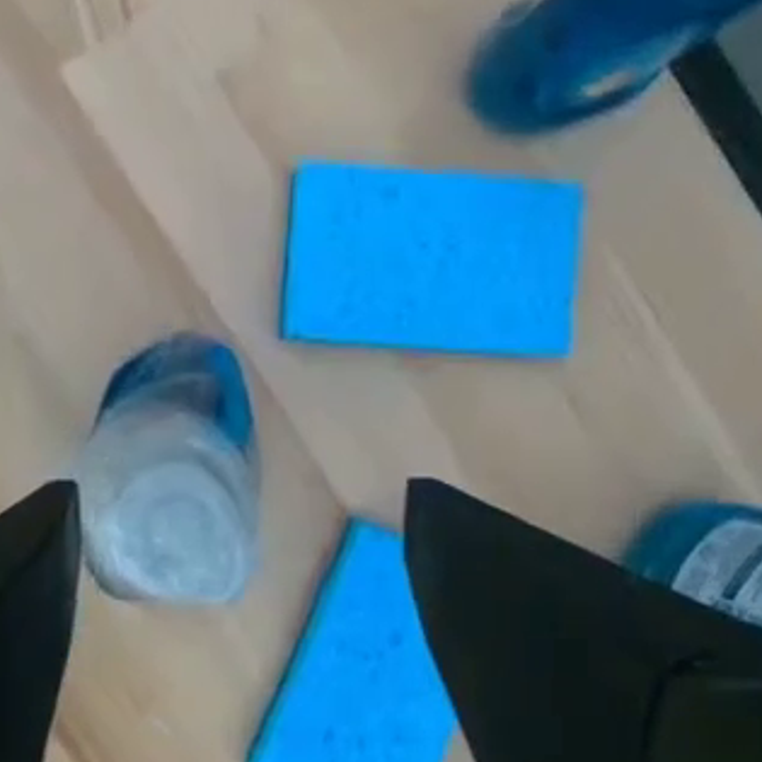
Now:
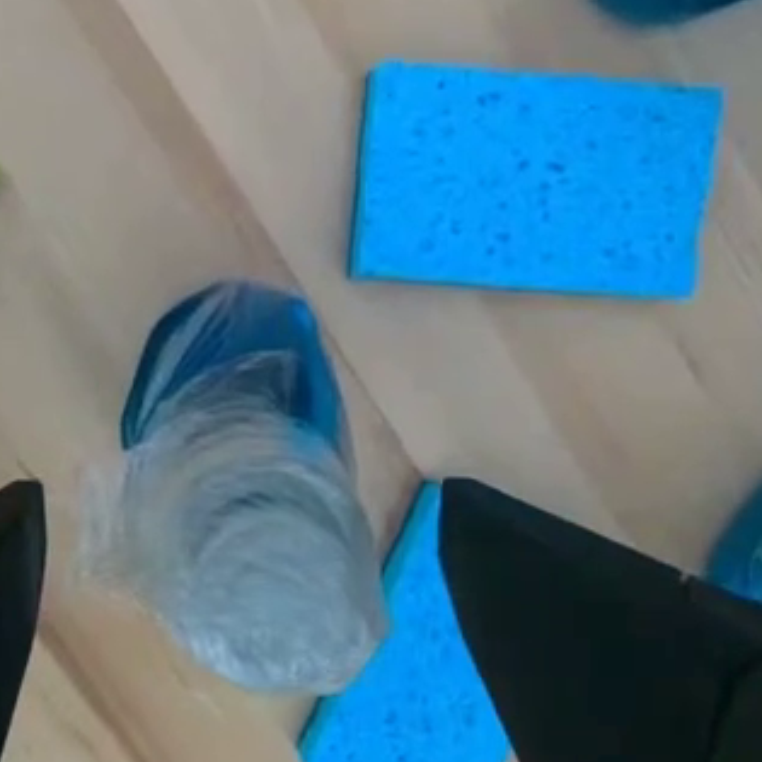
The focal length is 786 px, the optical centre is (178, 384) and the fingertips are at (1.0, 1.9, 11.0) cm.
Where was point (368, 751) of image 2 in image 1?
out of view
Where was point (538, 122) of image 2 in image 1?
[436, 210]
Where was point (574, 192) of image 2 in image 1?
[467, 267]
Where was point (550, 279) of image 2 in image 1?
[451, 340]
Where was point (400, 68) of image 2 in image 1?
[318, 167]
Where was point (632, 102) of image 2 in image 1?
[512, 195]
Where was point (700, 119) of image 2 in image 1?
[568, 208]
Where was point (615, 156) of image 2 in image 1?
[500, 238]
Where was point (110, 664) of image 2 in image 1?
[71, 691]
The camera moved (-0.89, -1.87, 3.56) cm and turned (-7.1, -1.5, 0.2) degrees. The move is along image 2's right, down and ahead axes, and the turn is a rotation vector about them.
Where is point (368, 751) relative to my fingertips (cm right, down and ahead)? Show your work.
Match in image 1: out of view, so can't triangulate
Estimated depth ≈ 25.9 cm
Right of the camera = (x − centre x) × depth / focal length = (368 − 178) × 25.9 / 786 = 6.3 cm
Down from the camera = (y − centre y) × depth / focal length = (751 − 384) × 25.9 / 786 = 12.1 cm
From the fingertips = (right, down, depth) − fingertips = (6.3, 12.1, 25.9) − (1.0, 1.9, 11.0) = (5.3, 10.2, 14.9) cm
Between the fingers? no
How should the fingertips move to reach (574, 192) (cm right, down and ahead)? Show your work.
Match in image 1: (467, 267)
Lens distortion: small
With the camera's turn undone = (467, 267) rotated by (7.1, 1.5, -0.2) degrees = (498, 162)
Parallax in x = 498 − 574 = -76 px
Pixels from centre = 498 − 178 = 320 px
Depth = (focal length × move right − pixels from centre × move ahead) / parallax = (786 × (-0.89) − 320 × 3.56) / (-76) = (-699.54 − 1139.2) / (-76) = -1838.74 / (-76) = 24.2 cm
Right of the camera = (x − centre x) × depth / focal length = (574 − 178) × 24.2 / 786 = 12.2 cm
Down from the camera = (y − centre y) × depth / focal length = (192 − 384) × 24.2 / 786 = -5.9 cm
From the fingertips = (right, down, depth) − fingertips = (12.2, -5.9, 24.2) − (1.0, 1.9, 11.0) = (11.2, -7.8, 13.2) cm
Between the fingers? no
